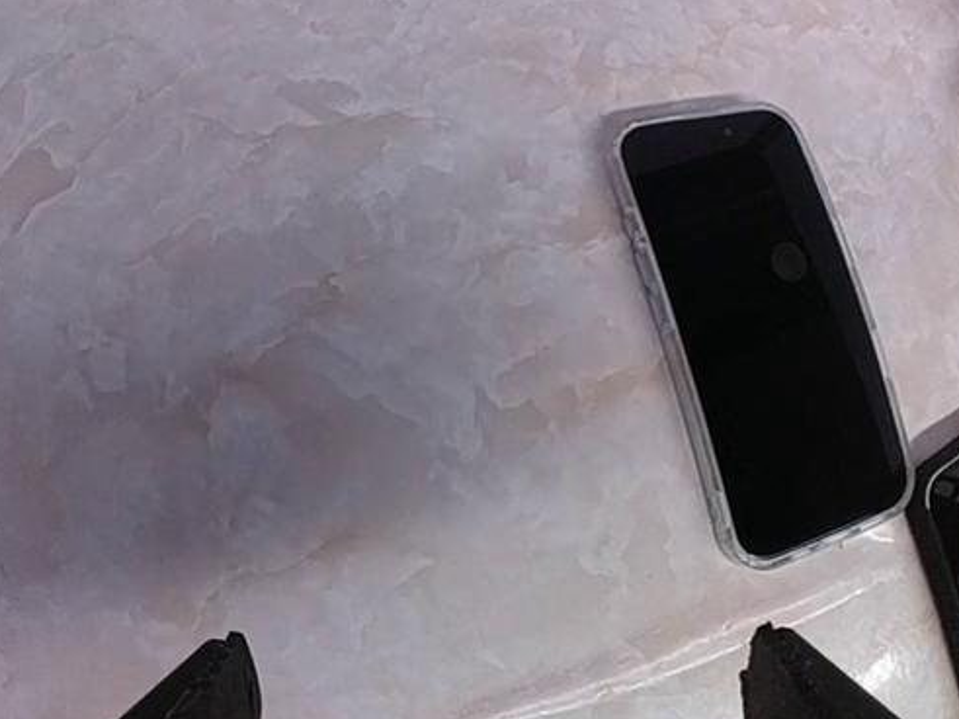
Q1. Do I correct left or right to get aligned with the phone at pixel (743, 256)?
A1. right

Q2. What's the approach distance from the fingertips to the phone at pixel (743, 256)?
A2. roughly 0.140 m

